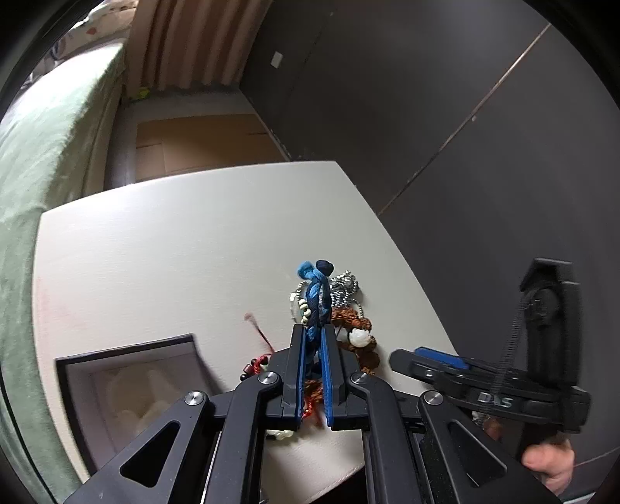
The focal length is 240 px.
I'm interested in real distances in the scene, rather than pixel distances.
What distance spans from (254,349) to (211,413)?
0.127 metres

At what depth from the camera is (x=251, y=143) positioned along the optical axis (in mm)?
1009

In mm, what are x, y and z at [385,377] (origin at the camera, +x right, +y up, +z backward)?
(76, -111, -219)

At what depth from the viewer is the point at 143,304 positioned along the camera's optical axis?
0.535 ft

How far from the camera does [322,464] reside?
154 mm

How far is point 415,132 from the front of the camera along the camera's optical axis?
0.545 meters

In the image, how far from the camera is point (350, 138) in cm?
73.7

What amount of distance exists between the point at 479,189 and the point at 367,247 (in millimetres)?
414

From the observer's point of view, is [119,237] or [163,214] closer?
[119,237]

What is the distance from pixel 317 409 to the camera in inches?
7.11

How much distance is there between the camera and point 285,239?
25.4cm

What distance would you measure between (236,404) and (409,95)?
76.5 cm

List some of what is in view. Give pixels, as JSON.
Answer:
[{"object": "blue braided bracelet", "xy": [314, 306]}, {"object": "green bed", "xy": [43, 163]}]

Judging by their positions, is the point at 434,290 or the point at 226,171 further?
the point at 434,290

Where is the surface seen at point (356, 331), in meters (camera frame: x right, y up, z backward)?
(0.039, -0.055, -0.202)

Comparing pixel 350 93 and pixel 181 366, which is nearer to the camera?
pixel 181 366

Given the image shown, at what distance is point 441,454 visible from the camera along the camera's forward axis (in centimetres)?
4.1

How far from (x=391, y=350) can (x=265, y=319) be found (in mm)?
139
